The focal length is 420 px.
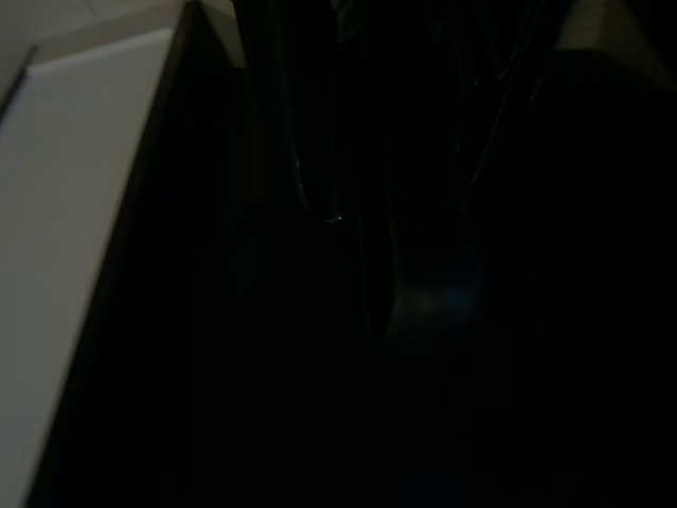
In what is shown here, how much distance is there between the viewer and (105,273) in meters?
0.47

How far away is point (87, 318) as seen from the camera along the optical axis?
444 mm

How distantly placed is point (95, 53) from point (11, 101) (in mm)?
189

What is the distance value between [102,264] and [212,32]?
0.47m

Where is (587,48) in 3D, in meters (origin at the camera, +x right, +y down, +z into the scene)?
(0.465, -0.401, 0.782)

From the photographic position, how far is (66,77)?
758mm

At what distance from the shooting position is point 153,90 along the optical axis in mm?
648

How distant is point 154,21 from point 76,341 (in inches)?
22.49

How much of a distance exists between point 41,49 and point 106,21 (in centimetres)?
15.3

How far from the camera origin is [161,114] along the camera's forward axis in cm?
57.6

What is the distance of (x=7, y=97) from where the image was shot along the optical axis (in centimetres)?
78.4

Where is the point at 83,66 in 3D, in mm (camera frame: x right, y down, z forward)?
(-471, -357, 757)

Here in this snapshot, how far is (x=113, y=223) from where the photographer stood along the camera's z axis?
52.4cm

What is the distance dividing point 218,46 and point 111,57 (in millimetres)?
192

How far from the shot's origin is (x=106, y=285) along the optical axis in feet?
1.51

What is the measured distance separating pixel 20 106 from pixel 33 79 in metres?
0.06

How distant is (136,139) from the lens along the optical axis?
0.59m

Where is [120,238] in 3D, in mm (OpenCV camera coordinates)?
(-264, -27, 498)
